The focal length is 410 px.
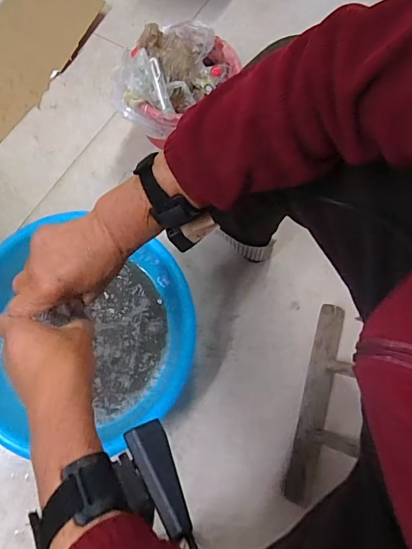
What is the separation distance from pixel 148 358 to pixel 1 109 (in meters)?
0.67

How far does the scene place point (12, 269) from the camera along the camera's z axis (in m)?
0.66

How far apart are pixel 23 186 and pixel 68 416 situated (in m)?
0.69

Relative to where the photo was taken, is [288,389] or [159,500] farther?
[288,389]

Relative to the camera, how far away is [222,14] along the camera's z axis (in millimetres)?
970

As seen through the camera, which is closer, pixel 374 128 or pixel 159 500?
pixel 374 128

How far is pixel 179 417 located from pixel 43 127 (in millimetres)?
671

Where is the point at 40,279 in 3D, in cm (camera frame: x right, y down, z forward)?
(-15.8, 0.2, 37.0)

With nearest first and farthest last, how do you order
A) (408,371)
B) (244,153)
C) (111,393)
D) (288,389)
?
(408,371) → (244,153) → (111,393) → (288,389)

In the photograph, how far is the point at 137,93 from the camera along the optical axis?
679mm

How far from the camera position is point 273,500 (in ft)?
2.46

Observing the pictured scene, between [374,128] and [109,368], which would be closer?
[374,128]

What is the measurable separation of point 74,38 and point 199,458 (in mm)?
955

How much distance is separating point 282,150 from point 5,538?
2.529ft

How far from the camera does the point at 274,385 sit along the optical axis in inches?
32.01

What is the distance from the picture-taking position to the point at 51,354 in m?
0.34

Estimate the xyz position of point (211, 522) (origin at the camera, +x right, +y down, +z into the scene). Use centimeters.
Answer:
(-0.7, 37.2, 73.8)

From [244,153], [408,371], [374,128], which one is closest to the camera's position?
[408,371]

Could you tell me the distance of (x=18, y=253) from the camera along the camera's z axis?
668 millimetres

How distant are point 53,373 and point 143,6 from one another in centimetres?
101.9

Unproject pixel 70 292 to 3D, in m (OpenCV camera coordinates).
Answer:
(-0.133, 0.014, 0.385)

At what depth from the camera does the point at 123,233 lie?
374 mm

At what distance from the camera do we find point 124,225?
1.219ft
